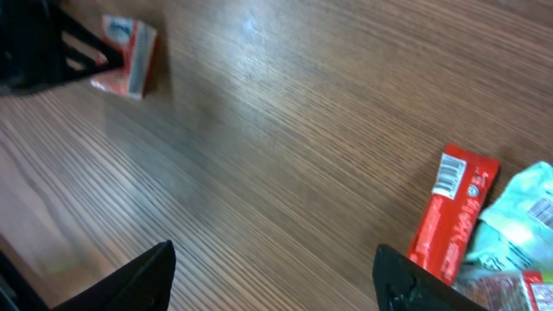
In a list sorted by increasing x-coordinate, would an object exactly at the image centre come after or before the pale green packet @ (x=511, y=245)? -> before
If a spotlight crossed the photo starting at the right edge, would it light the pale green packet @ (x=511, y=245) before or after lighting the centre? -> before
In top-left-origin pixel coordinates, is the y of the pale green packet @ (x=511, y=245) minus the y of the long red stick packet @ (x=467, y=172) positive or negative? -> positive
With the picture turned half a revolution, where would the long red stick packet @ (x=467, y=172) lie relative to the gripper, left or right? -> left
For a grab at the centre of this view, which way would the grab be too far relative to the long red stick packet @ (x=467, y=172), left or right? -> left
